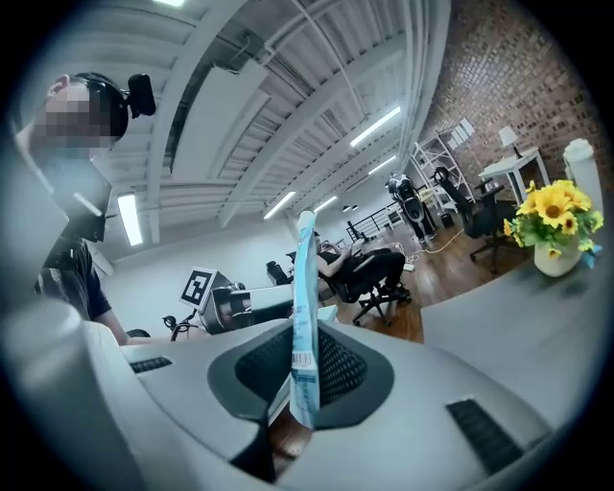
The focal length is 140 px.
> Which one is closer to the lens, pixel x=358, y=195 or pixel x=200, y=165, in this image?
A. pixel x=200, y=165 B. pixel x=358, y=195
A
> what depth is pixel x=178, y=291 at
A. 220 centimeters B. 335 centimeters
A
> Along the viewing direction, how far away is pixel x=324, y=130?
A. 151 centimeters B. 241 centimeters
B
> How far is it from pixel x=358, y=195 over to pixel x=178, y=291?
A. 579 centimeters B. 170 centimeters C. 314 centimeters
A
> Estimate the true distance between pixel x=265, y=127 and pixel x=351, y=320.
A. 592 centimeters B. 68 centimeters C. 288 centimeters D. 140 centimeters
C
